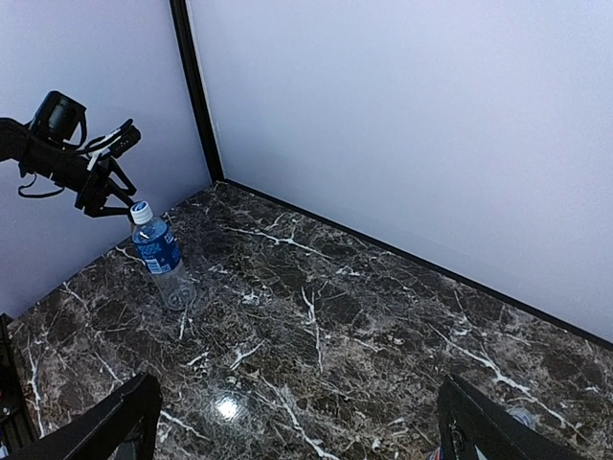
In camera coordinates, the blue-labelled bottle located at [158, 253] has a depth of 475 mm.
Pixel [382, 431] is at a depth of 360 mm.
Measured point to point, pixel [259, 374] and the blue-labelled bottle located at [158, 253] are 237 mm apart.
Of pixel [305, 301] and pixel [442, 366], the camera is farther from pixel [305, 301].
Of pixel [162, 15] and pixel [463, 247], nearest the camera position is pixel [463, 247].
